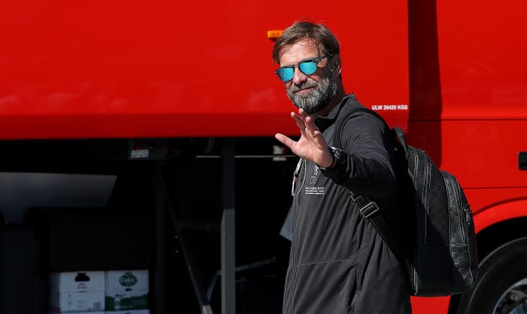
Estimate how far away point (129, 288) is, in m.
8.516
